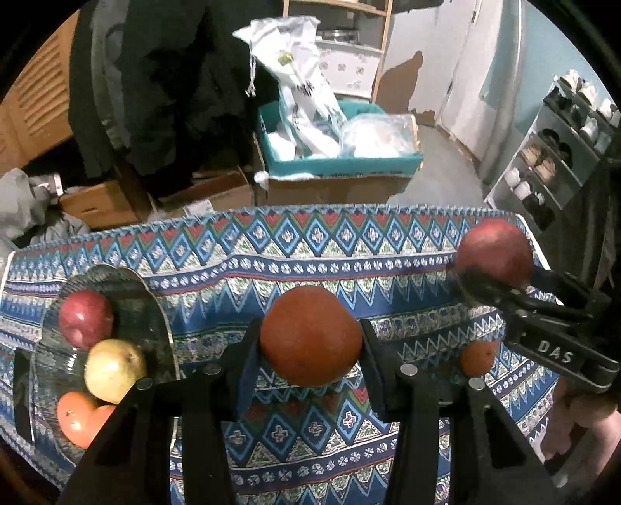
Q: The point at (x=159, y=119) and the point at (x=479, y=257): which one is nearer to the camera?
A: The point at (x=479, y=257)
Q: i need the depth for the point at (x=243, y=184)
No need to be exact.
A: ~64 cm
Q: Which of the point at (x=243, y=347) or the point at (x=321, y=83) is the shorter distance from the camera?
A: The point at (x=243, y=347)
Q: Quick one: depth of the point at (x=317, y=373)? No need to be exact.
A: ~9 cm
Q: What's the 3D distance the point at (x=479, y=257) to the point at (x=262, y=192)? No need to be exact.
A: ~46 cm
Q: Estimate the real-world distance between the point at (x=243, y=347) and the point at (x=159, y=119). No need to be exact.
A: ~48 cm
